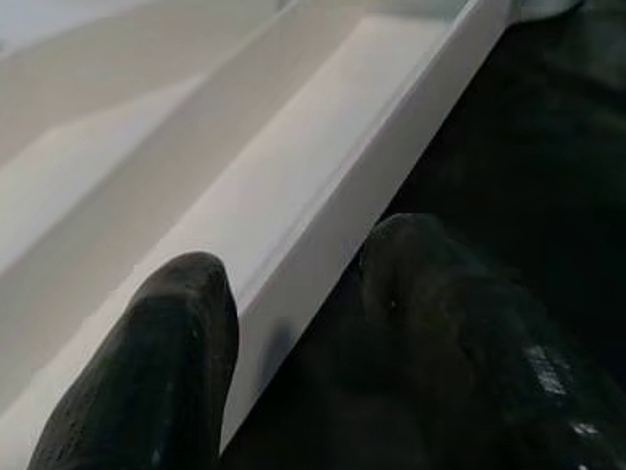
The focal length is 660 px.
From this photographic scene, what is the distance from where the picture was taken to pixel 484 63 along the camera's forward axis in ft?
0.771

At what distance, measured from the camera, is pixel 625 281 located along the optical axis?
0.571ft

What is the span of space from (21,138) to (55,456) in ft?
0.532

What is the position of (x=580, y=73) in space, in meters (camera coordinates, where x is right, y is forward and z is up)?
(0.090, 0.229, 0.055)

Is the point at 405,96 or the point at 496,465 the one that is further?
the point at 405,96

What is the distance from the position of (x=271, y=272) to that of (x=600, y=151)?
12.4 cm

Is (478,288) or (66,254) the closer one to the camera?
(478,288)

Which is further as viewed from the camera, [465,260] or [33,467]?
[465,260]

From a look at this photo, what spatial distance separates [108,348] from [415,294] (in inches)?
1.48

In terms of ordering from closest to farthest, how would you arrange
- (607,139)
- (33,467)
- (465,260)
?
(33,467) < (465,260) < (607,139)

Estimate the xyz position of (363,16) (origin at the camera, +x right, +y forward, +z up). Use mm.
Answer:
(19, 246, 82)

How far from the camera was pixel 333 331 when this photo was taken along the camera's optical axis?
0.519 ft

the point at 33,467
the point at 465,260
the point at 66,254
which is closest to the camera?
the point at 33,467

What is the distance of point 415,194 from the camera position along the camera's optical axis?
194mm

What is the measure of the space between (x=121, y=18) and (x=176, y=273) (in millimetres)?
151

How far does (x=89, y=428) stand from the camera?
0.061 metres

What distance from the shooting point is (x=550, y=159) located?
0.203 m

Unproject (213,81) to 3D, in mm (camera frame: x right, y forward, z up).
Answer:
(-28, 183, 44)

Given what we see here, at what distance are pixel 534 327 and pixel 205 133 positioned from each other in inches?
5.21

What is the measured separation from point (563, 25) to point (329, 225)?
152 millimetres

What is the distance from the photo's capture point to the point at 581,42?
24.1 centimetres

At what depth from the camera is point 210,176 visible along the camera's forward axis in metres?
0.193

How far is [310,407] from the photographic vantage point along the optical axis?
5.82 inches
